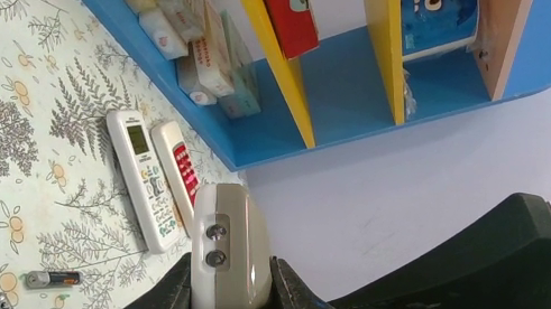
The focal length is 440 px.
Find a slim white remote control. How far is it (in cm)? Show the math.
Location: (150, 196)
Opposite edges: (121, 111), (168, 248)
Span in the image = sqrt((168 - 121)^2 + (248 - 111)^2) = 145 px
True span ≈ 12.7 cm
Depth = focal length * true span / span in the image = 440 * 12.7 / 145 = 38.5 cm
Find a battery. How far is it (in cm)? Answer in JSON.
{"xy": [36, 280], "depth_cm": 26.1}
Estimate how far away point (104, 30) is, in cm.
42.3
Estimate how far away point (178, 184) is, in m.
0.48
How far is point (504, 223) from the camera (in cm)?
15.5
